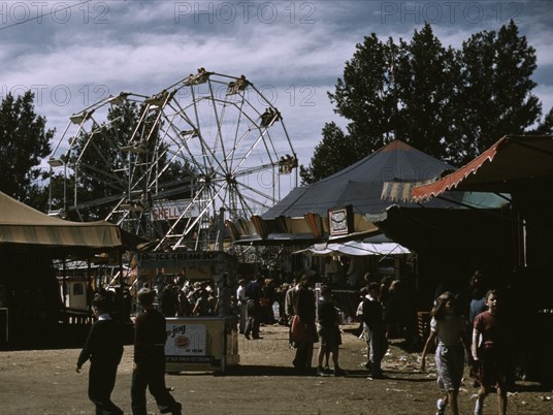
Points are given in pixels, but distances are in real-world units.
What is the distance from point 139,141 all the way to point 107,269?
27.0 feet

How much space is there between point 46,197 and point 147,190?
26.0 metres

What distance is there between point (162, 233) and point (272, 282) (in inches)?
644

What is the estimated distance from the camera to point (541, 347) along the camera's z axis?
1239 cm

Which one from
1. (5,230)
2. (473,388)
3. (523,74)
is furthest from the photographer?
(523,74)

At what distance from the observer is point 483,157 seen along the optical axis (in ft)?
33.3

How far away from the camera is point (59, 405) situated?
35.6 feet

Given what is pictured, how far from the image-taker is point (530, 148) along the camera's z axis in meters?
10.1

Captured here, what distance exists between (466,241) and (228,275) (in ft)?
15.0

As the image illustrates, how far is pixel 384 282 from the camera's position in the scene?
23.1 meters

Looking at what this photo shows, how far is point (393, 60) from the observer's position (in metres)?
50.0

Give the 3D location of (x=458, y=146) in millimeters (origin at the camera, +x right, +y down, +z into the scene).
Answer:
(10320, -3479, 47544)

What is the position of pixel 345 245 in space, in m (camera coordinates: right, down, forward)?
(2.19, 1.20, 26.72)

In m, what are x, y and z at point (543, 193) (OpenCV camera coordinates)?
(4.12, -0.22, 12.97)

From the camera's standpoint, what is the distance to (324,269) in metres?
35.0

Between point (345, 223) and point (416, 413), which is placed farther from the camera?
point (345, 223)

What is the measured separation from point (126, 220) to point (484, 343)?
125 ft

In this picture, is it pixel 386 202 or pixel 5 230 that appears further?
pixel 386 202

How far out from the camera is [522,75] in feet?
157

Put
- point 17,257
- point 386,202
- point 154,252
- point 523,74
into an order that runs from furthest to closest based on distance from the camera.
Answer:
point 523,74 → point 386,202 → point 17,257 → point 154,252

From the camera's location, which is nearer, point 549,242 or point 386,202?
point 549,242

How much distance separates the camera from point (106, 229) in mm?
20979

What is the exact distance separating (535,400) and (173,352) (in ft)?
20.1
